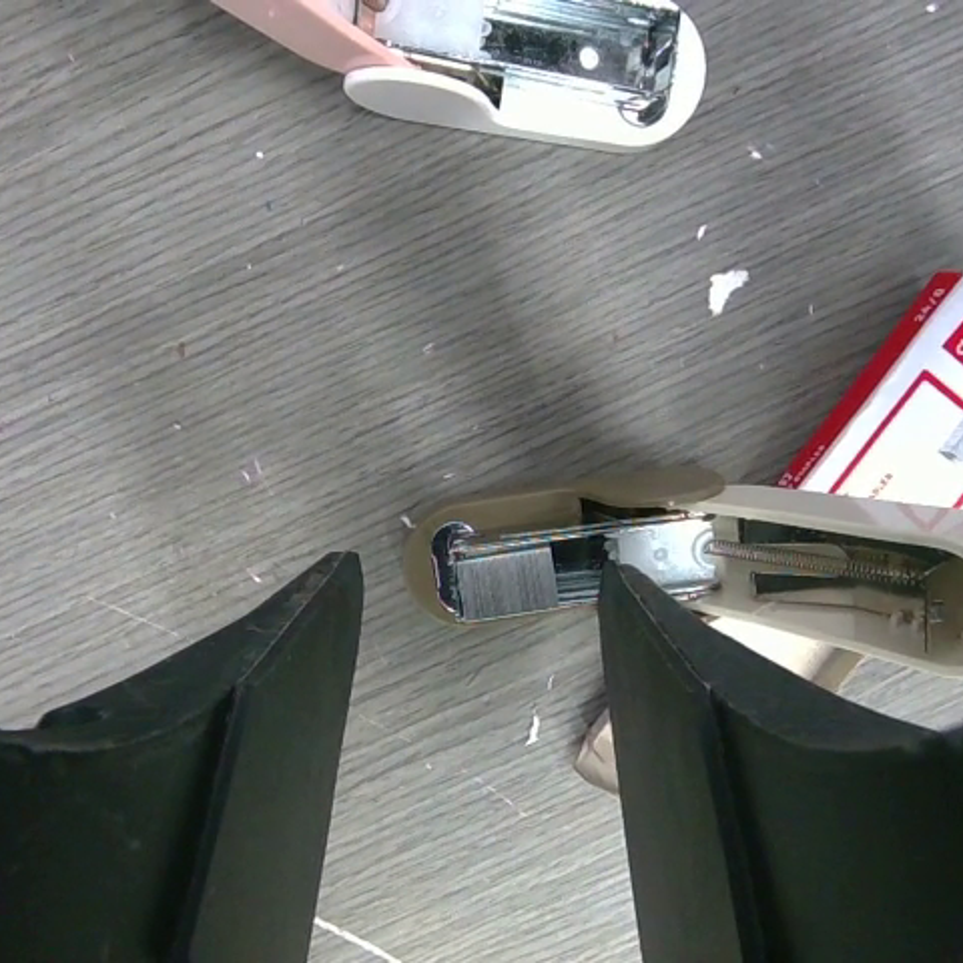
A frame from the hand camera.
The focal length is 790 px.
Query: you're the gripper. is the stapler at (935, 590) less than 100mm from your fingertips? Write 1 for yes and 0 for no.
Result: 1
